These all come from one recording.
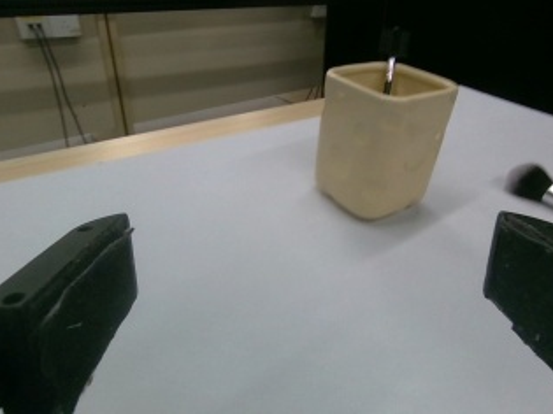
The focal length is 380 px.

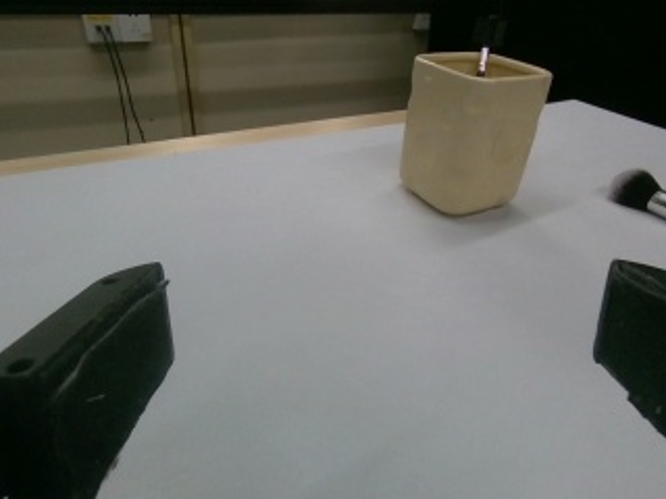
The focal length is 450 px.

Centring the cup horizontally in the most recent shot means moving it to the left.
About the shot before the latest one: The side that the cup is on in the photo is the right.
